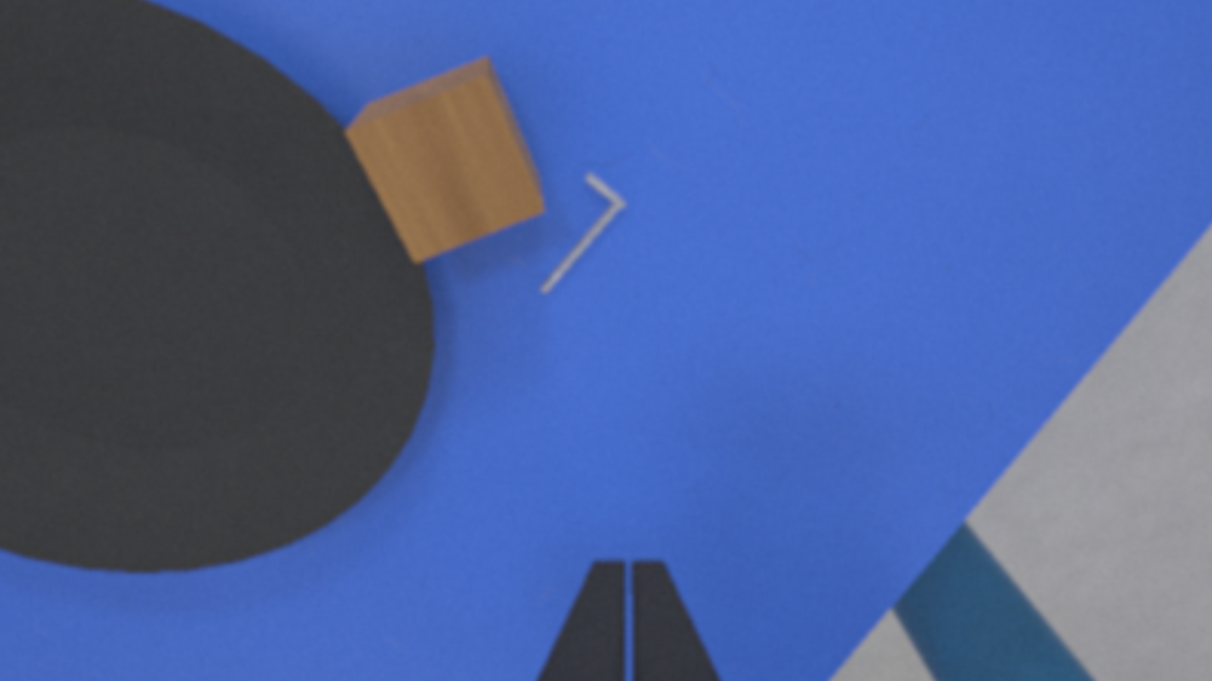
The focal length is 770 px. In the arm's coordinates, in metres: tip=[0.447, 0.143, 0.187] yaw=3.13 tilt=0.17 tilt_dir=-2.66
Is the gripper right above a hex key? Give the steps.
Hex key: pixel (590, 234)
Going straight down, the gripper lands at: (560, 243)
Gap right in the image ≈ 0.011 m
Gap up in the image ≈ 0.004 m
Image right, in the arm's axes = (cos(yaw), sin(yaw)) = (cos(3.13), sin(3.13)) = (-1.000, 0.012)
Image up, in the arm's axes = (-sin(yaw), cos(yaw)) = (-0.012, -1.000)
Move = gap right × image right + gap up × image up = 0.011 × (-1.000, 0.012) + 0.004 × (-0.012, -1.000) = (-0.011, -0.004) m
New position = tip + move = (0.447, 0.143) + (-0.011, -0.004) = (0.436, 0.139) m
Length of the move = √((-0.011)² + (-0.004)²) = 0.012 m
Lined up (within 0.02 m)? 0.012 < 0.02, so yes
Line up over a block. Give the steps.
Block: pixel (449, 161)
Going straight down, the gripper lands at: (560, 243)
Gap right in the image ≈ -0.036 m
Gap up in the image ≈ 0.045 m
Image right, in the arm's axes = (cos(yaw), sin(yaw)) = (cos(3.13), sin(3.13)) = (-1.000, 0.012)
Image up, in the arm's axes = (-sin(yaw), cos(yaw)) = (-0.012, -1.000)
Move = gap right × image right + gap up × image up = -0.036 × (-1.000, 0.012) + 0.045 × (-0.012, -1.000) = (0.035, -0.045) m
New position = tip + move = (0.447, 0.143) + (0.035, -0.045) = (0.482, 0.098) m
Length of the move = √(0.035² + (-0.045)²) = 0.057 m
Lined up before moving (within 0.02 m)? 0.057 ≥ 0.02, so no
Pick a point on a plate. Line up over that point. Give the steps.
Plate: pixel (81, 274)
Going straight down, the gripper lands at: (560, 243)
Gap right in the image ≈ -0.173 m
Gap up in the image ≈ -0.001 m
Image right, in the arm's axes = (cos(yaw), sin(yaw)) = (cos(3.13), sin(3.13)) = (-1.000, 0.012)
Image up, in the arm's axes = (-sin(yaw), cos(yaw)) = (-0.012, -1.000)
Move = gap right × image right + gap up × image up = -0.173 × (-1.000, 0.012) + (-0.001) × (-0.012, -1.000) = (0.173, -0.001) m
New position = tip + move = (0.447, 0.143) + (0.173, -0.001) = (0.620, 0.142) m
Length of the move = √(0.173² + (-0.001)²) = 0.173 m
Lined up before moving (within 0.02 m)? 0.173 ≥ 0.02, so no
